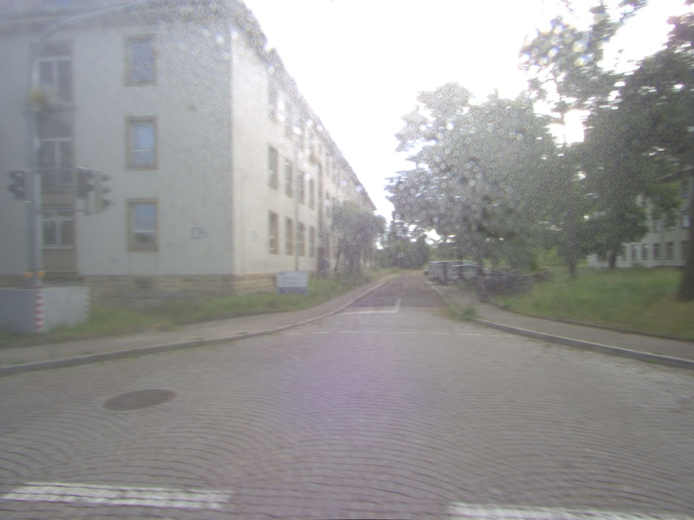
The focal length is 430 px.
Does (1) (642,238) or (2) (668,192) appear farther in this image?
(1) (642,238)

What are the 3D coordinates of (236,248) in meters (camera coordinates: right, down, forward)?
(-4.79, -0.46, 18.63)

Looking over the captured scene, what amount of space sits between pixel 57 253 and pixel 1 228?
3.08 metres

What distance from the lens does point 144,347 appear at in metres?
8.29

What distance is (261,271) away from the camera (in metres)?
21.7

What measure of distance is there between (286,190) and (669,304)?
19.8 m

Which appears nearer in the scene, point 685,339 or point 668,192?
point 685,339

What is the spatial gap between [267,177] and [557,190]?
15.7 meters

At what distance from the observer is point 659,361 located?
22.2 ft

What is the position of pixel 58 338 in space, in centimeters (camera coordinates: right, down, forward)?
(-580, 153, 876)

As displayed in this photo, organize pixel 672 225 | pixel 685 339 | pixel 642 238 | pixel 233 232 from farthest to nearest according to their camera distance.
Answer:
pixel 642 238 → pixel 672 225 → pixel 233 232 → pixel 685 339

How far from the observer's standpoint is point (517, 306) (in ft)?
45.8

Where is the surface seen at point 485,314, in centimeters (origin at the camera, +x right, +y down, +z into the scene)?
(425, 162, 1293)

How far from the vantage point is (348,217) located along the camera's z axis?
1440 inches

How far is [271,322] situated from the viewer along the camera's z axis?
12.1 meters

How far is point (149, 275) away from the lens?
62.4ft

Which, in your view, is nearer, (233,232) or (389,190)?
(233,232)

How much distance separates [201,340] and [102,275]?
1292 cm

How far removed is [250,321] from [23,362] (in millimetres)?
5685

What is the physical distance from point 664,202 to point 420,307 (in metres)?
43.6

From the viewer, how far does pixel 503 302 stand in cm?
1555

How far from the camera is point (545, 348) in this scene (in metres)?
7.91

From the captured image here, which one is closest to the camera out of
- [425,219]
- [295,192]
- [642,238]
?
[425,219]
